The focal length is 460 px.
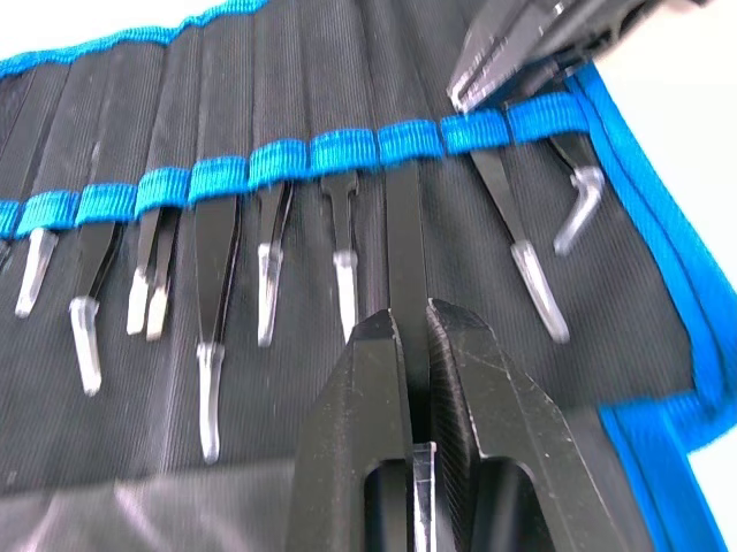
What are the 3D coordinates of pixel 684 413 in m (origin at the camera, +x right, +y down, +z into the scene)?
(0.069, 0.030, 0.097)

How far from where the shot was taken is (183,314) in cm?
11.4

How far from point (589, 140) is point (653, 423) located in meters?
0.077

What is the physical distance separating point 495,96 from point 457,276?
0.188 ft

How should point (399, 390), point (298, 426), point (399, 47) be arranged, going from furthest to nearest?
point (399, 47), point (298, 426), point (399, 390)

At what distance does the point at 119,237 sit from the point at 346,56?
8.7cm

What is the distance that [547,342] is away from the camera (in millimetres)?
100

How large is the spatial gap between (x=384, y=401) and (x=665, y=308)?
0.079m

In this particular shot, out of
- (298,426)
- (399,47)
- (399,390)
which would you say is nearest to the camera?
(399,390)

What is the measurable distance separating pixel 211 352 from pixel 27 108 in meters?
0.123

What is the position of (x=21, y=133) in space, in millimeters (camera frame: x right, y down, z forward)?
(-118, -48, 151)

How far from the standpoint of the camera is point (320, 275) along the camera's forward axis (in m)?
0.113

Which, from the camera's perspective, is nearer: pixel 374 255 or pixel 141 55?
pixel 374 255

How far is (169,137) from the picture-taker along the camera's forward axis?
137 mm

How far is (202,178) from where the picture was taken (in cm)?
12.6

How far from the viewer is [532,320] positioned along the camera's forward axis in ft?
0.338

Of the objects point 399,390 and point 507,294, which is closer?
point 399,390

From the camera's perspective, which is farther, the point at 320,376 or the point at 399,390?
the point at 320,376

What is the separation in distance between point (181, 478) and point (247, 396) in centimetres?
2.2

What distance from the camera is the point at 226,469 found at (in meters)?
0.099

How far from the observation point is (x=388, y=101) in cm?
12.5

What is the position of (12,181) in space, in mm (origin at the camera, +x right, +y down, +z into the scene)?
(-113, -30, 141)

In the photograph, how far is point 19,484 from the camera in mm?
104
